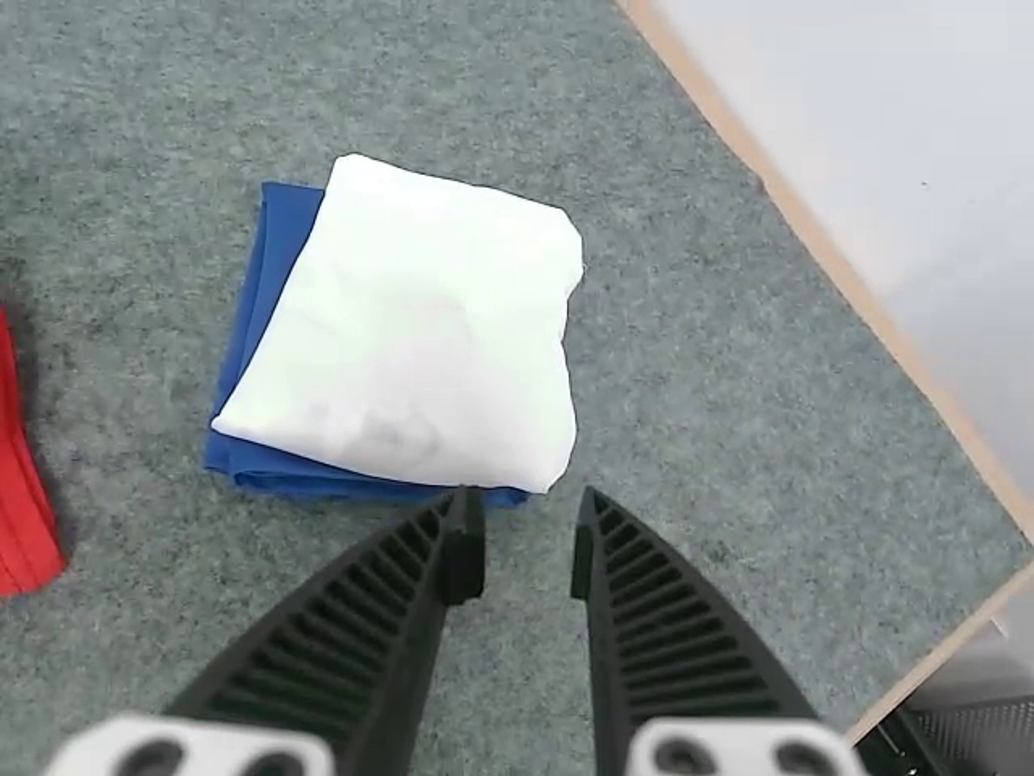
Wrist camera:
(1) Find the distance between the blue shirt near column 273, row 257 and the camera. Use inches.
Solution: approx. 12.2 in
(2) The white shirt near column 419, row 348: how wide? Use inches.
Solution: approx. 4.8 in
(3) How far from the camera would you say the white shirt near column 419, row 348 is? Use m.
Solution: approx. 0.295 m
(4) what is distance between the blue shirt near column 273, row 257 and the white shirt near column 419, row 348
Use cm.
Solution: approx. 7.5 cm
